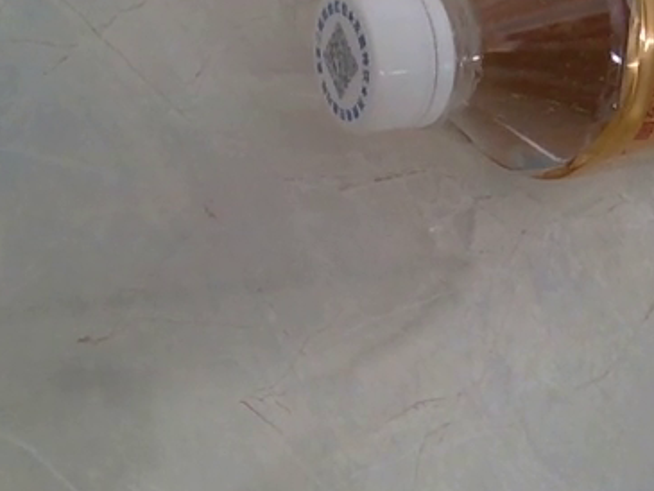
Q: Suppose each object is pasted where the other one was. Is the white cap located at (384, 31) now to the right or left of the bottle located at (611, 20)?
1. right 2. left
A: 1. right
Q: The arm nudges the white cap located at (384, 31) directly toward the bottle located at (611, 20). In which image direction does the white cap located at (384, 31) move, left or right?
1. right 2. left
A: 1. right
